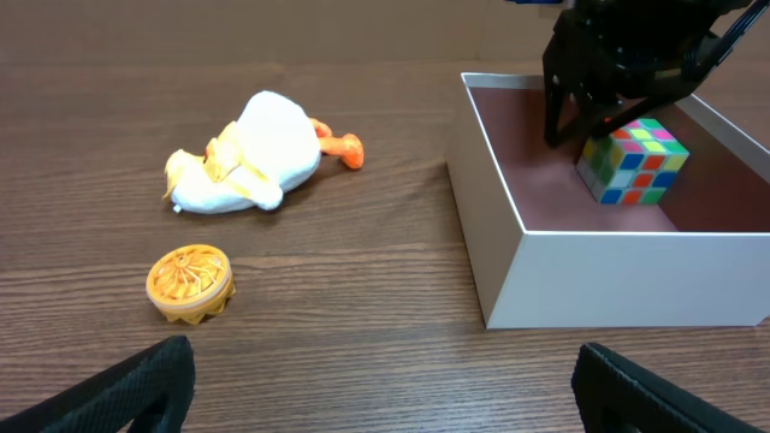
Which side edge of the image is the duck at (258, 161) not close to, right or left? Answer: right
Which side should I shove the round toy at (190, 286) from, left or right, so it slides out of the frame across the more distant side edge? Answer: left
If the round toy at (190, 286) slides right in the image, does the sideways gap between it and the colourful puzzle cube at (632, 161) get smaller? Answer: yes
Turned a quarter turn clockwise, would the colourful puzzle cube at (632, 161) sit above the duck at (258, 161) in the picture? Answer: no
